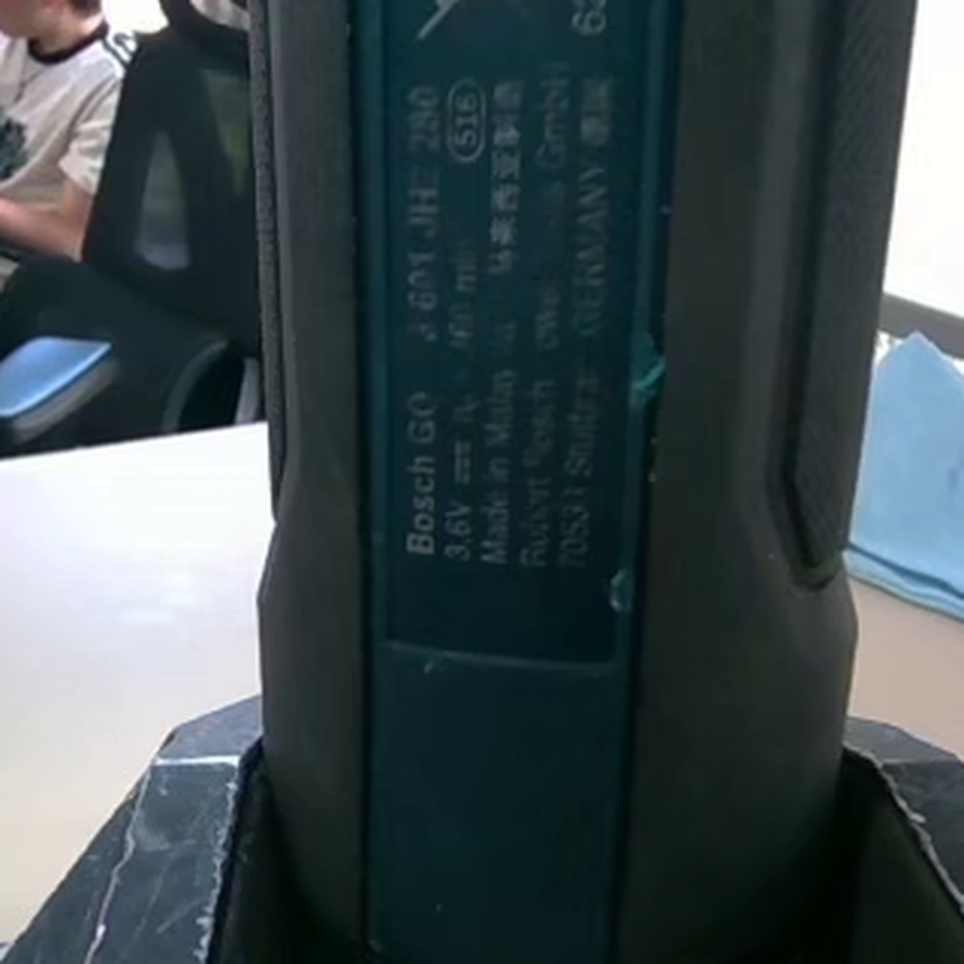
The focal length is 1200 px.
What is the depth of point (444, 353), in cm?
6.0
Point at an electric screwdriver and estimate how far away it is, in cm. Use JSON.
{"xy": [579, 128], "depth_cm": 5.6}
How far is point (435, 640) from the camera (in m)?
0.06
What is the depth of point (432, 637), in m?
0.06
